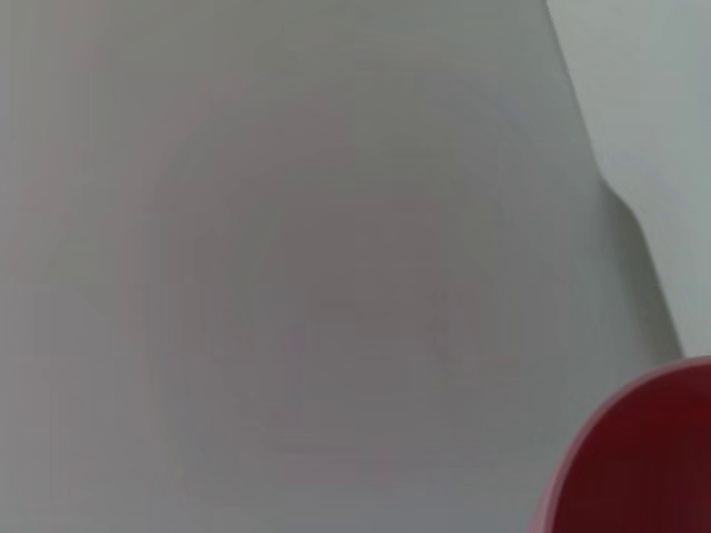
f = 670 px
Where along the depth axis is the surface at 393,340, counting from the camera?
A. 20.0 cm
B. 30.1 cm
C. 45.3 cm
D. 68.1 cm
C

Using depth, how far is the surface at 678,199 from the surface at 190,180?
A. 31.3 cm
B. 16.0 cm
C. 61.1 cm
A

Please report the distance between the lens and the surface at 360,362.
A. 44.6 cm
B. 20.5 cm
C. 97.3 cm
A

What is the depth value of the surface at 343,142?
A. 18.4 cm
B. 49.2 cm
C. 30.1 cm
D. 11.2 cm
B

